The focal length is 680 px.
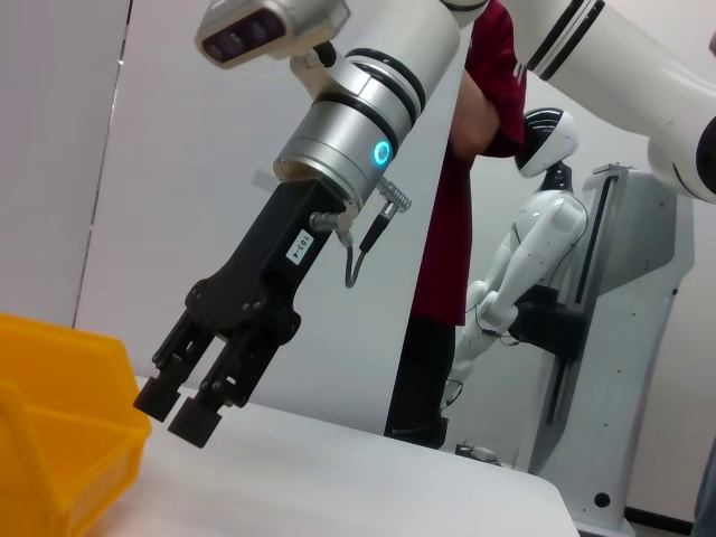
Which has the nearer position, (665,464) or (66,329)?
(66,329)

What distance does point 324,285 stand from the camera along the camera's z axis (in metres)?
0.824

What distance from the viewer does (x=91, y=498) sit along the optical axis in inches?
16.37

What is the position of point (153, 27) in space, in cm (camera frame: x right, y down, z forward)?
(-23.3, -29.0, 81.5)

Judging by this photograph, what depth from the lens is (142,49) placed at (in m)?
0.818

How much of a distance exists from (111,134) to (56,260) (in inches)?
6.42

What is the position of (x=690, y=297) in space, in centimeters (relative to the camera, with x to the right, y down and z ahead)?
(136.9, 10.3, 277.2)

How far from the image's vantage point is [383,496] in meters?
0.622

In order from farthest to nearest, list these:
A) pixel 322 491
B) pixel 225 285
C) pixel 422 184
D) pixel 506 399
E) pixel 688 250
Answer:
pixel 506 399 > pixel 688 250 > pixel 422 184 > pixel 322 491 > pixel 225 285

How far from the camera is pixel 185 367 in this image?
1.467 feet

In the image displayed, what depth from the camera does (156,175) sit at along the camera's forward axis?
828 millimetres

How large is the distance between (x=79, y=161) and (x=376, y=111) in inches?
18.33

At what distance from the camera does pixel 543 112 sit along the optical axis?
2.022m

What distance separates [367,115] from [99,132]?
47.0cm

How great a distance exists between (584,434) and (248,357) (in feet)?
5.794

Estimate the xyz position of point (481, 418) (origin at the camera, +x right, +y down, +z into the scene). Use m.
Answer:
(0.510, 0.575, 2.664)

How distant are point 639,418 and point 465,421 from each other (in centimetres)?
82.2

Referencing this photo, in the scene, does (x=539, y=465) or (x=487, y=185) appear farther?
(x=487, y=185)

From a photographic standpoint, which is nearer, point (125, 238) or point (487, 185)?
point (125, 238)

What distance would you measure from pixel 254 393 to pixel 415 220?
0.289 metres

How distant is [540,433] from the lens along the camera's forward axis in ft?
6.695

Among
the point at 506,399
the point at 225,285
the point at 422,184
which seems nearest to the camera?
the point at 225,285

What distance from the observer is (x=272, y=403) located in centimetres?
83.6
